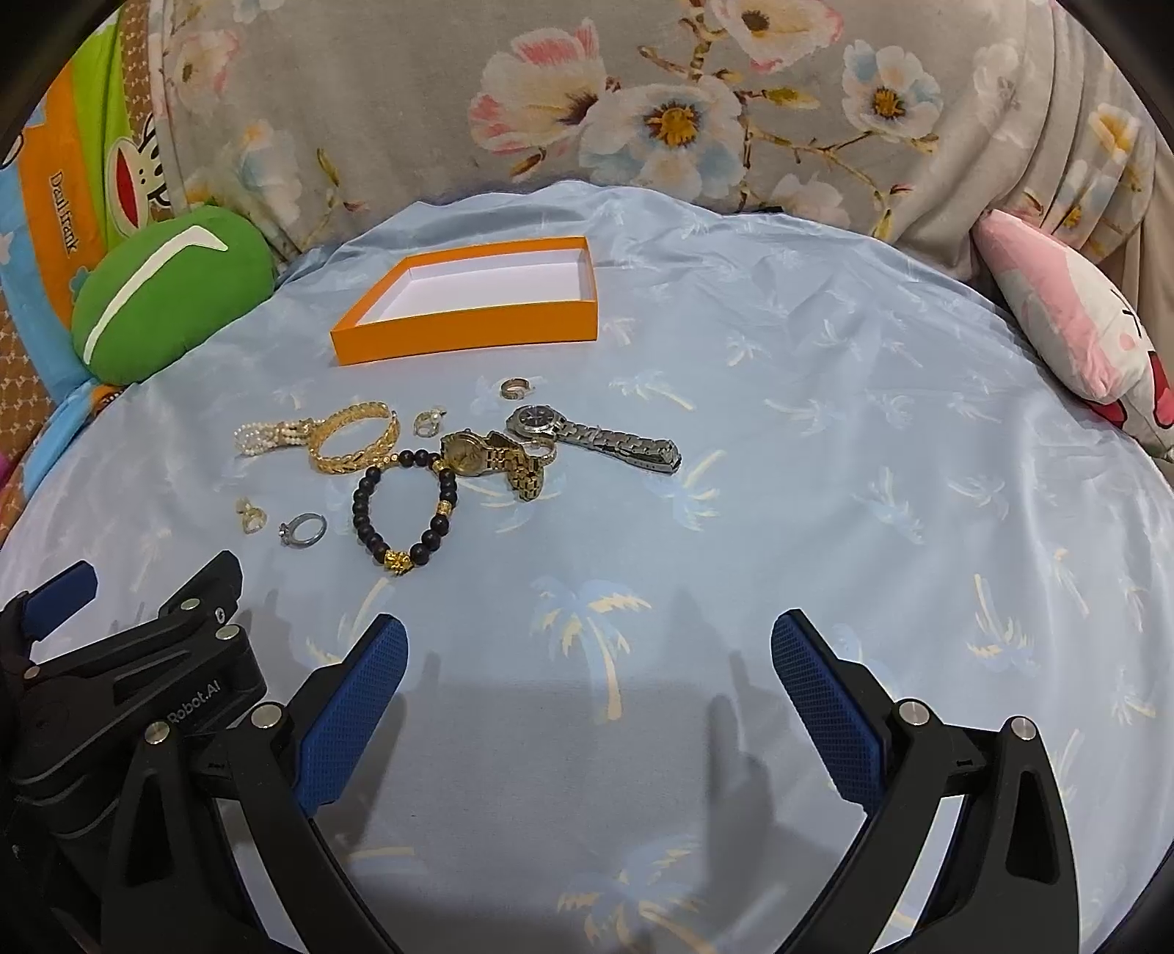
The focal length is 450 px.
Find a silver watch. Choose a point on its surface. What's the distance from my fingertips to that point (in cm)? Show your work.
Where the fingertips would meet: at (593, 618), depth ~ 12.9 cm
Silver watch: at (536, 419), depth ~ 23.5 cm
Ahead = object depth - fingertip depth = 23.5 - 12.9 = 10.6 cm
Right of the fingertips ~ -2.9 cm
Down from the fingertips ~ -7.5 cm
Straight-line distance = sqrt(ahead**2 + right**2 + down**2) = sqrt(10.6**2 + (-2.9)**2 + (-7.5)**2) = 13.3 cm
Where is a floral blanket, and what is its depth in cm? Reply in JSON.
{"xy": [438, 117], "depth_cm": 41.3}
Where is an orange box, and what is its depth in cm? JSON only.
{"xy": [532, 289], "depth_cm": 40.2}
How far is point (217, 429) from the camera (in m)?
0.262
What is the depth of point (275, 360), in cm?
33.8
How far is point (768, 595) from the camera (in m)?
0.159
